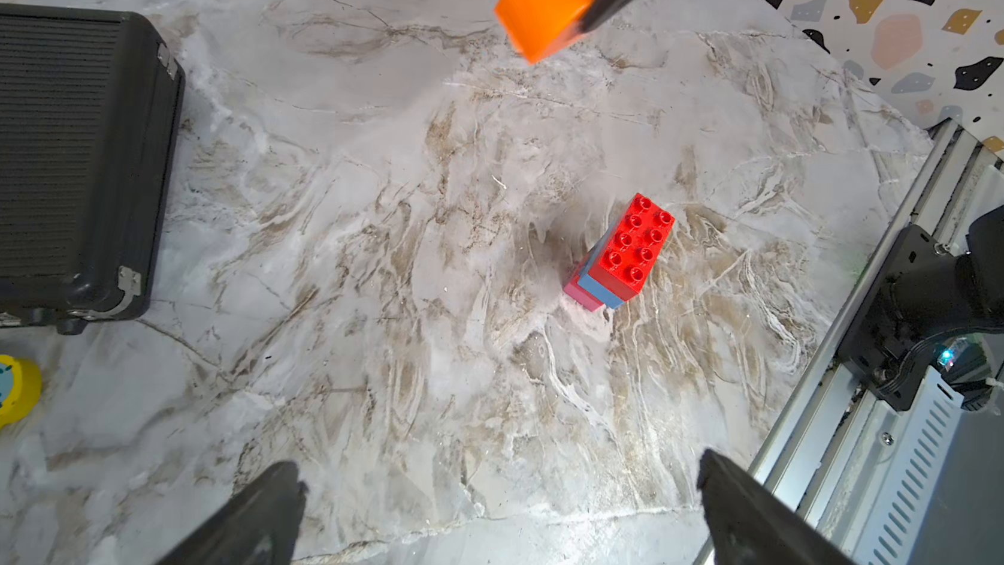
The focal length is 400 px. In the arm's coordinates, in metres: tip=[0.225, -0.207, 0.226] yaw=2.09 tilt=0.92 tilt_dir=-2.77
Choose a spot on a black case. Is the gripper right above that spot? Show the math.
Black case: pixel (58, 87)
Where the gripper would land: (445, 459)
Gap right in the image ≈ -0.272 m
Gap up in the image ≈ 0.210 m
Image right, in the arm's axes = (cos(yaw), sin(yaw)) = (cos(2.09), sin(2.09)) = (-0.496, 0.868)
Image up, in the arm's axes = (-sin(yaw), cos(yaw)) = (-0.868, -0.496)
Move = gap right × image right + gap up × image up = -0.272 × (-0.496, 0.868) + 0.210 × (-0.868, -0.496) = (-0.047, -0.340) m
Target = tip + move = (0.225, -0.207) + (-0.047, -0.340) = (0.178, -0.547) m
Length of the move = √((-0.047)² + (-0.340)²) = 0.343 m
Lined up (within 0.02 m)? 0.343 ≥ 0.02, so no
